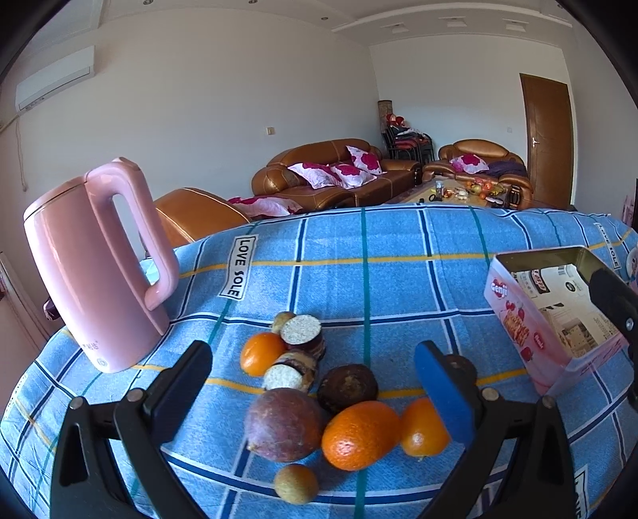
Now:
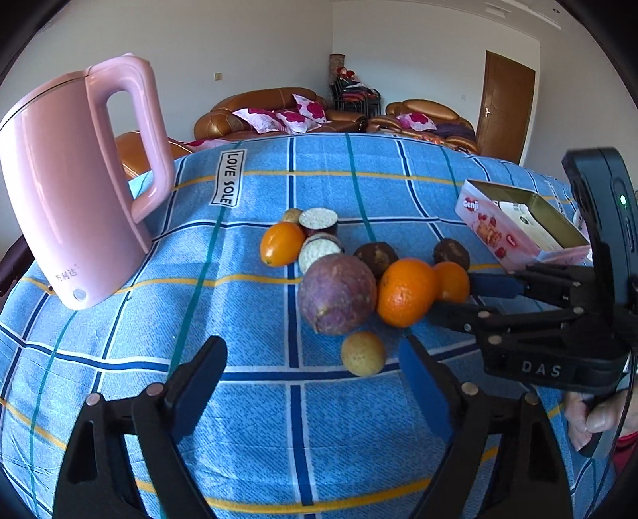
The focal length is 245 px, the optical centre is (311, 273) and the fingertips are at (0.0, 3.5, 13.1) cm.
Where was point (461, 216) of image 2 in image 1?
[489, 302]
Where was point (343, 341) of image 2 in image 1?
[280, 469]
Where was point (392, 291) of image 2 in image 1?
[331, 439]
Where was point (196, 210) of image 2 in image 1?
[206, 301]
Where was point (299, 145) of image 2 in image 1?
[310, 228]
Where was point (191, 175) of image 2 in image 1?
[207, 260]
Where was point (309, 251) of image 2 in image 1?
[273, 375]
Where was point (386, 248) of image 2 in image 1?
[359, 374]
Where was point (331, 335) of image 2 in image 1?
[272, 461]
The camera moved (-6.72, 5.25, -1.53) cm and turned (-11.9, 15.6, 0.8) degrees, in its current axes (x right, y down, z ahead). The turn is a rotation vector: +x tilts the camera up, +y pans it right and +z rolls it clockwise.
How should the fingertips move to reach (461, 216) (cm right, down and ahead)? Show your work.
Match in image 1: (489, 302)
Lens distortion: large, but it mostly cancels out here
Without the rotation = (489, 302) rotated by (11.9, -15.6, -0.8) degrees = (402, 248)
Shift in x = 402 - 461 = -59 px
Pixels from centre = 402 - 311 = 91 px
Depth = (focal length * move right - pixels from centre * move ahead) / shift = (245 * (-6.72) - 91 * (-1.53)) / (-59) = (-1646.4 - (-139.23)) / (-59) = -1507.17 / (-59) = 25.5 cm
Right of the camera: about 18.4 cm
Down from the camera: about -6.9 cm
From the fingertips = (right, down, depth) - fingertips = (18.4, -6.9, 25.5) - (0.0, 3.5, 13.1) = (18.4, -10.4, 12.4) cm
Between the fingers? no
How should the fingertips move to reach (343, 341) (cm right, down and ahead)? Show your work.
Match in image 1: (280, 469)
Lens distortion: large, but it mostly cancels out here
Without the rotation = (280, 469) rotated by (11.9, -15.6, -0.8) degrees = (219, 407)
Shift in x = 219 - 343 = -124 px
Pixels from centre = 219 - 311 = -92 px
Depth = (focal length * move right - pixels from centre * move ahead) / shift = (245 * (-6.72) - (-92) * (-1.53)) / (-124) = (-1646.4 - 140.76) / (-124) = -1787.16 / (-124) = 14.4 cm
Right of the camera: about 1.9 cm
Down from the camera: about 4.2 cm
From the fingertips = (right, down, depth) - fingertips = (1.9, 4.2, 14.4) - (0.0, 3.5, 13.1) = (1.9, 0.7, 1.3) cm
Between the fingers? maybe
